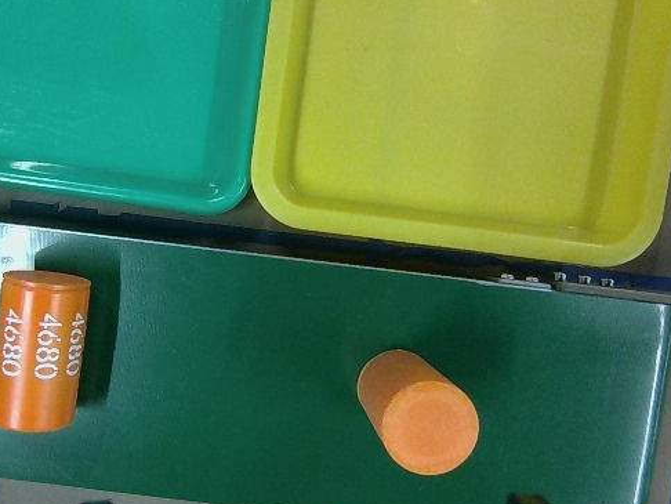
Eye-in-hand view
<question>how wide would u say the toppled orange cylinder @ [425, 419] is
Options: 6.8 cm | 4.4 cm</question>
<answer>4.4 cm</answer>
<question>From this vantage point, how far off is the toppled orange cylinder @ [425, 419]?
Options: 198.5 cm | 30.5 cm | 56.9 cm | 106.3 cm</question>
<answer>30.5 cm</answer>
